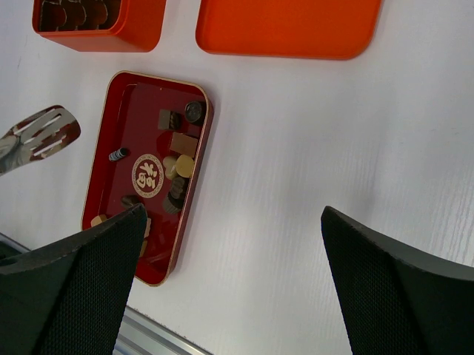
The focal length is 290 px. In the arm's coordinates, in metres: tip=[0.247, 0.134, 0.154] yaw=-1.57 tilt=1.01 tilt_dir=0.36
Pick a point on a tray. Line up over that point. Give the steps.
Tray: at (104, 170)
Where the gripper would land: (308, 202)
Gap right in the picture ≈ -0.281 m
Gap up in the picture ≈ 0.036 m
Picture right, in the arm's axes = (cos(yaw), sin(yaw)) = (cos(-1.57), sin(-1.57)) = (0.001, -1.000)
Picture up, in the arm's axes = (-sin(yaw), cos(yaw)) = (1.000, 0.001)
Move = gap right × picture right + gap up × picture up = -0.281 × (0.001, -1.000) + 0.036 × (1.000, 0.001) = (0.036, 0.281) m
New position = tip + move = (0.247, 0.134) + (0.036, 0.281) = (0.283, 0.415) m
Distance to move = √(0.036² + 0.281²) = 0.283 m
Lined up already (within 0.02 m)? 0.283 ≥ 0.02, so no
